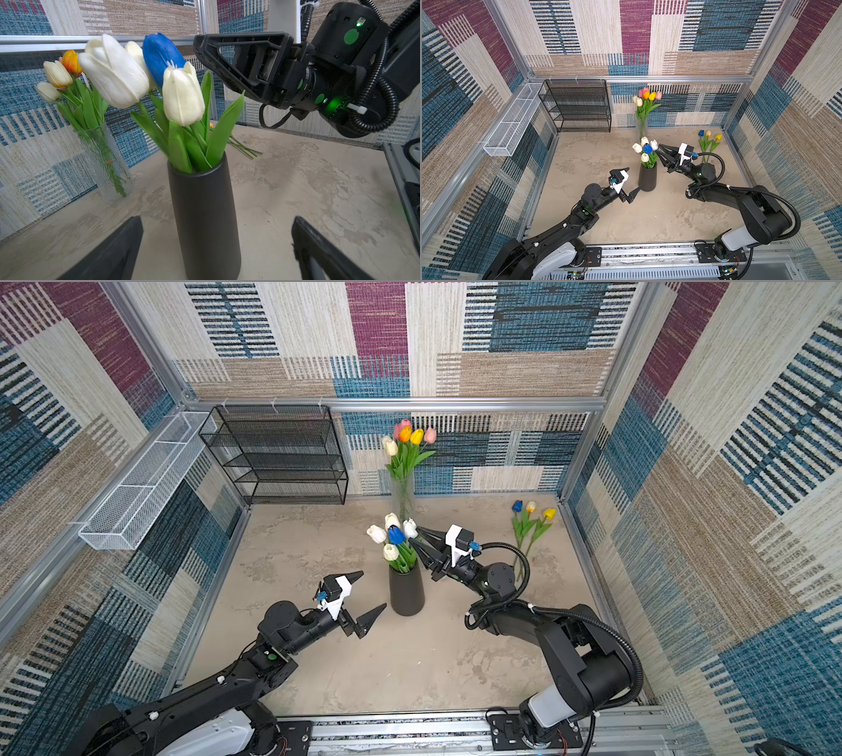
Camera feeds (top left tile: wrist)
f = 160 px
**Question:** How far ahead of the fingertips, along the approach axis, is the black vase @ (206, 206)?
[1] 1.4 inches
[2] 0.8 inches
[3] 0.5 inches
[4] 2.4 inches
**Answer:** [4]

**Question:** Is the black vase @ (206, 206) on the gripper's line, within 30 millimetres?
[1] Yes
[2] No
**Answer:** [2]

